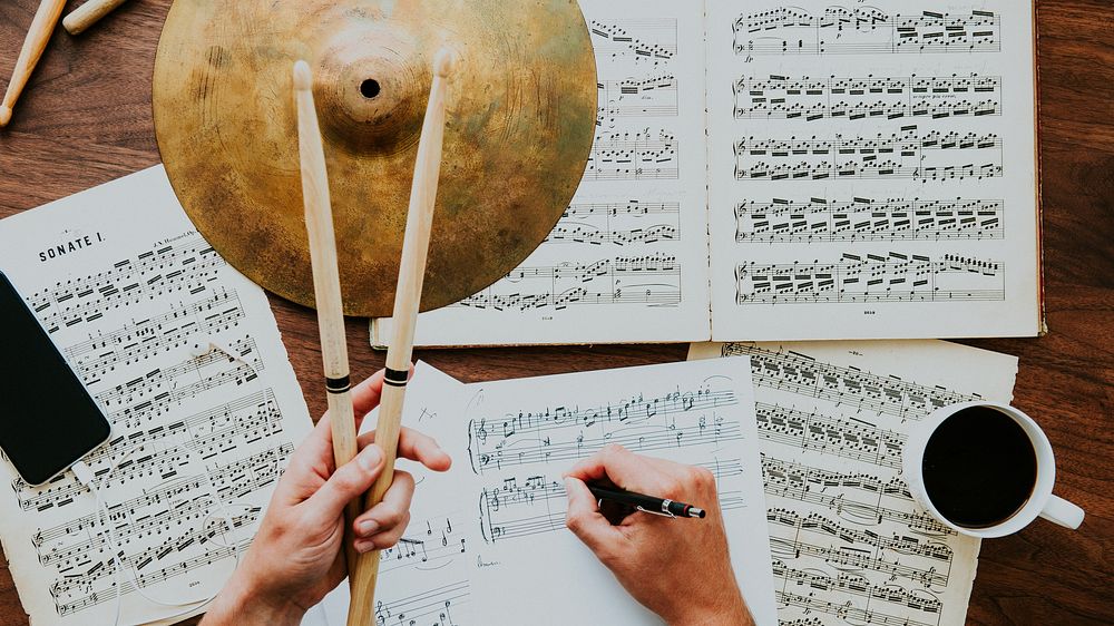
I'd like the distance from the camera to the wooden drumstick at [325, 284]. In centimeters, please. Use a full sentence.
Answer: Seen from the camera, the wooden drumstick at [325, 284] lies at a depth of 69.3 centimeters.
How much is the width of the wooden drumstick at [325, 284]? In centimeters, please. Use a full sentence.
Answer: The real width of the wooden drumstick at [325, 284] is roughly 1.4 centimeters.
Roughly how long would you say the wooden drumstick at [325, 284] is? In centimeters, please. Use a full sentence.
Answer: Taking its longest dimension, the wooden drumstick at [325, 284] measures about 33.0 centimeters.
